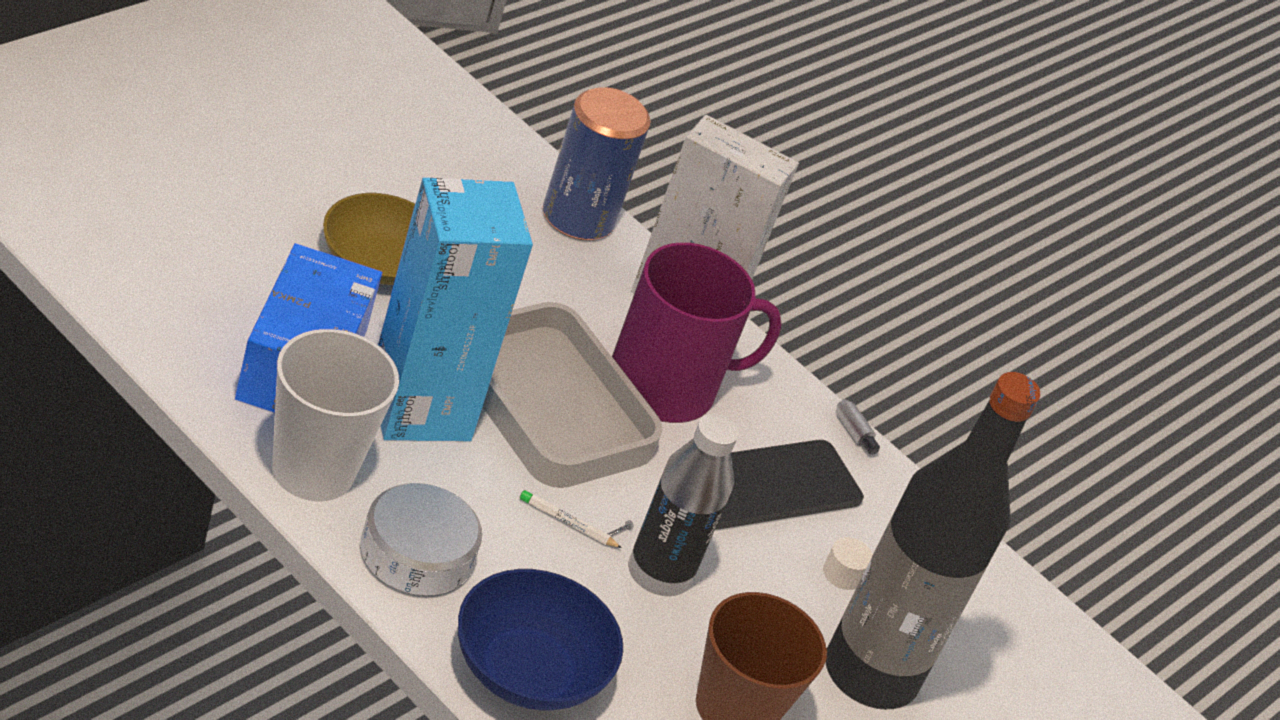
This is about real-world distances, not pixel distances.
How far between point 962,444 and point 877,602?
0.144m

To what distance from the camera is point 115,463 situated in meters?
2.611

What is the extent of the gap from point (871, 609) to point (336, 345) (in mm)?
435

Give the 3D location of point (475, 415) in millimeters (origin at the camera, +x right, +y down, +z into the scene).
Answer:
(-126, 43, 1841)

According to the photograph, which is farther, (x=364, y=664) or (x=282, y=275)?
(x=364, y=664)

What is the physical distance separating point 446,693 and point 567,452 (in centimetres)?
26.9

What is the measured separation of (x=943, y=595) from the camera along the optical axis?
5.540 ft

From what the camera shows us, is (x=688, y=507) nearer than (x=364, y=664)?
Yes

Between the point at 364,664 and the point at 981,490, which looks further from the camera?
the point at 364,664

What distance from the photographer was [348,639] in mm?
2831

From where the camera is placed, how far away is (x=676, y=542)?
175.9 centimetres

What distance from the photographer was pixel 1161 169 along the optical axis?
402.0 centimetres

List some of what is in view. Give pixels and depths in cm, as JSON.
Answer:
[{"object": "cap", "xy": [847, 563], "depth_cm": 184.0}]

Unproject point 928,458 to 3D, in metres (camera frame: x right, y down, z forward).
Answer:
(0.401, 0.137, 3.337)

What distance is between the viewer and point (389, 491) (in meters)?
1.752

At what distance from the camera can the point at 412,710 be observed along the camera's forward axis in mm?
2780

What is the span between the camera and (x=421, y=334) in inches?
69.47

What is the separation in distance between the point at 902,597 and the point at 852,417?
0.305 m
